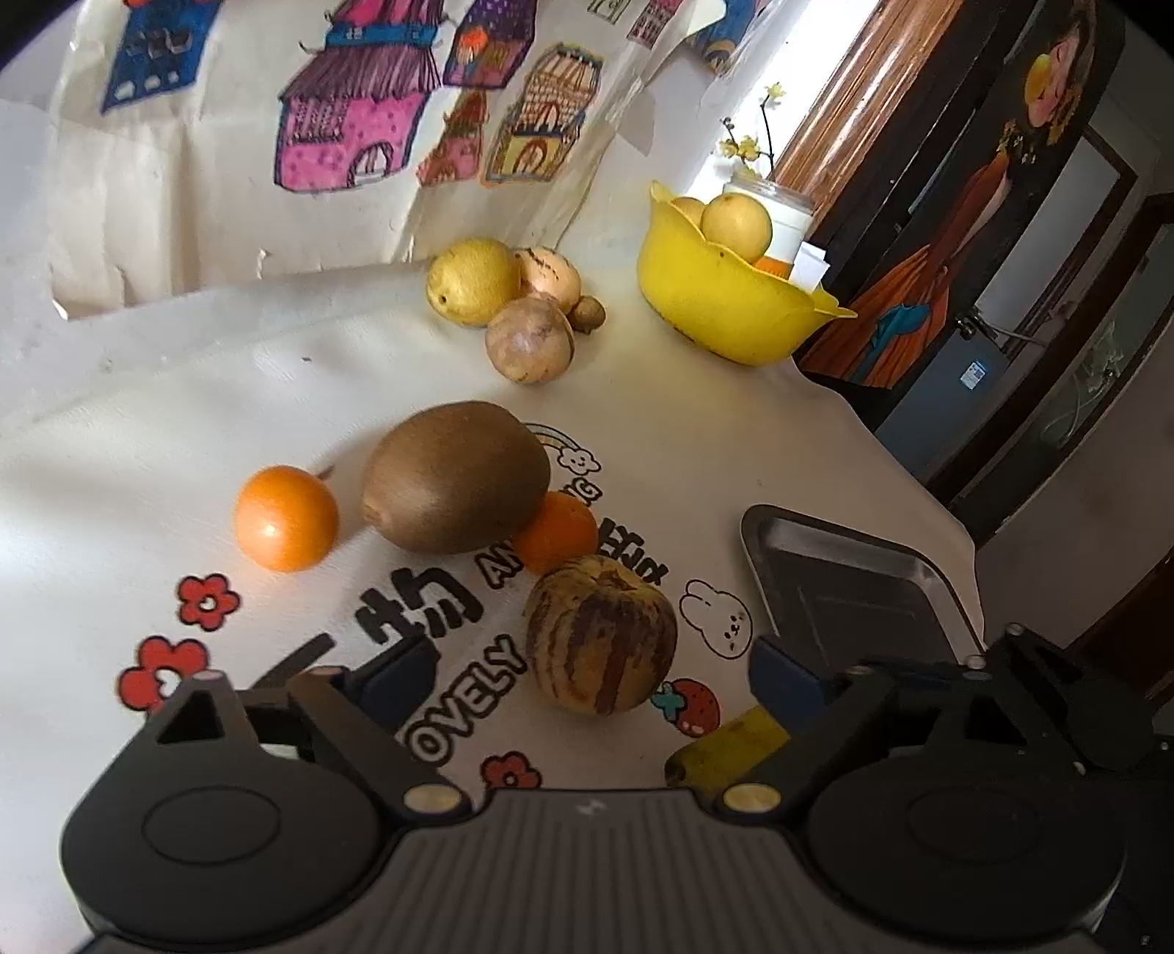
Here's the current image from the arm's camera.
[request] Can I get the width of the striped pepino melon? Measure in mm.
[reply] Roughly 46mm.
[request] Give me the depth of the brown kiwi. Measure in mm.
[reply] Roughly 163mm.
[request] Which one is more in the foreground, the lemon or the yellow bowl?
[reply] The lemon.
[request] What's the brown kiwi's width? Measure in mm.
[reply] Roughly 63mm.
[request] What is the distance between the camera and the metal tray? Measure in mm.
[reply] Roughly 310mm.
